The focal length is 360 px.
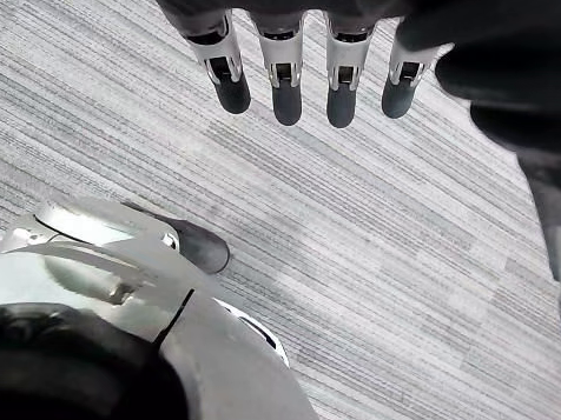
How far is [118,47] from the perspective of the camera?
582 mm

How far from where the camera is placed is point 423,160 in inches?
24.72

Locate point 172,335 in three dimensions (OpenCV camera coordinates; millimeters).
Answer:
(-41, 49, 148)

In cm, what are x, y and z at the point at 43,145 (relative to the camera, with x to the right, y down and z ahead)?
(-33.4, -9.3, 56.5)

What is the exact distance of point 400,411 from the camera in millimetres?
601

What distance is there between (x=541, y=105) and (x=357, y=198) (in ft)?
1.843

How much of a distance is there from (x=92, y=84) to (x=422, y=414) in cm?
75.5

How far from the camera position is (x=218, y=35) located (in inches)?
4.67

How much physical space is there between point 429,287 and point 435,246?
7.5 centimetres

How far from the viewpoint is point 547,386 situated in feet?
2.089

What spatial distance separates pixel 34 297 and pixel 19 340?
26 millimetres

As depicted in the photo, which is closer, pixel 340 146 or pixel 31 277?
pixel 31 277

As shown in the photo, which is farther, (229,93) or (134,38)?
(134,38)

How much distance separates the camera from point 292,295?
593 millimetres

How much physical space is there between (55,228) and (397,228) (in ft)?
1.648

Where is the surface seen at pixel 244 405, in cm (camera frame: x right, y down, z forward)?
(-1.2, 7.0, 13.4)

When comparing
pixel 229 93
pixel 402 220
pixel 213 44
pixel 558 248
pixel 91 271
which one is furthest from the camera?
pixel 402 220

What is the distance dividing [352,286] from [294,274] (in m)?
0.104

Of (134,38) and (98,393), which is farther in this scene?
(134,38)

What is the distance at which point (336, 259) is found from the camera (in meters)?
0.603

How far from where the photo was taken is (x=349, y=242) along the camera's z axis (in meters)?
0.607

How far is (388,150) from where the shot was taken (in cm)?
62.2

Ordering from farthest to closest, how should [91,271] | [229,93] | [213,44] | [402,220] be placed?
[402,220], [91,271], [229,93], [213,44]
